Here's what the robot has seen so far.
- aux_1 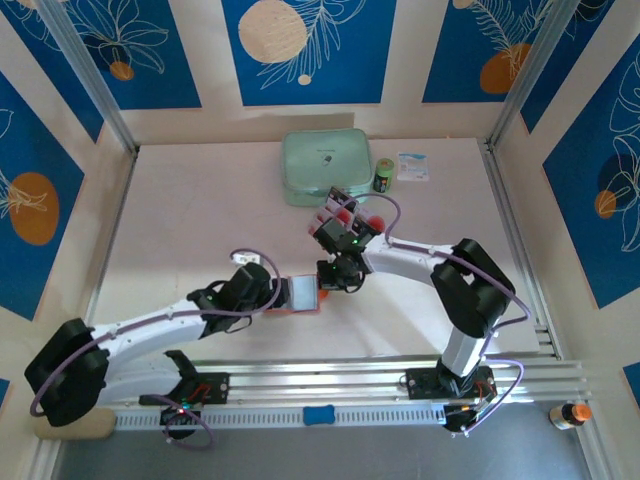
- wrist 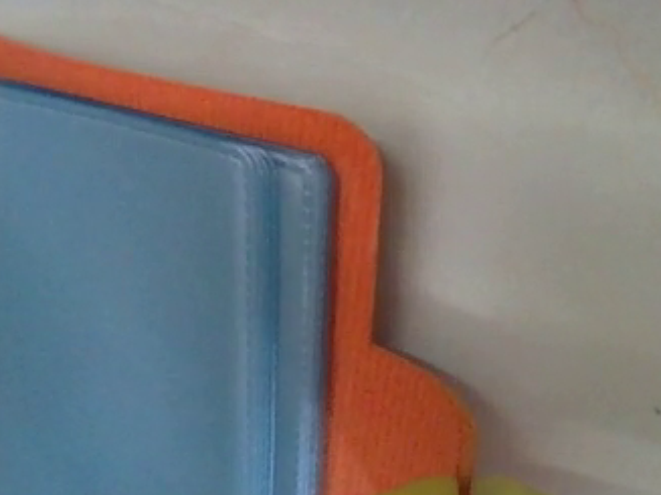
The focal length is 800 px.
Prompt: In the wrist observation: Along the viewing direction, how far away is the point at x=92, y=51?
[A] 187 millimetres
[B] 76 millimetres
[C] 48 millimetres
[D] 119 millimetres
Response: [D] 119 millimetres

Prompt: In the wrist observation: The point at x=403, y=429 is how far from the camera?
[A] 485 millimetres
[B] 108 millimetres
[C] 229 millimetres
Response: [B] 108 millimetres

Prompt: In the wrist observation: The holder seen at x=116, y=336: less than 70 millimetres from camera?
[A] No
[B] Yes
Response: [A] No

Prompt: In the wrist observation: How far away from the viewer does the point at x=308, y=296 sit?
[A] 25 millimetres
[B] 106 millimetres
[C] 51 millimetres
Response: [B] 106 millimetres

